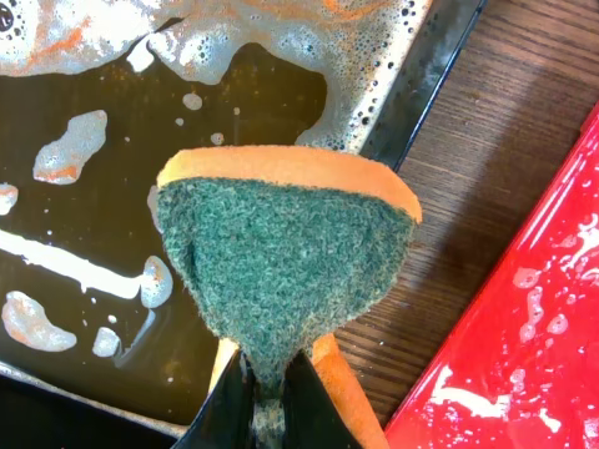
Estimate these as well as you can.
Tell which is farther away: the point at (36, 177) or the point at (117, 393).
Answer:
the point at (117, 393)
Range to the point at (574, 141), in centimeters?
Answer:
16.0 cm
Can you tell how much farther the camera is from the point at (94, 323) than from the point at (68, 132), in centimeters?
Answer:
2.7 cm
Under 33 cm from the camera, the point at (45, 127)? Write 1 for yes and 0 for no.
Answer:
1
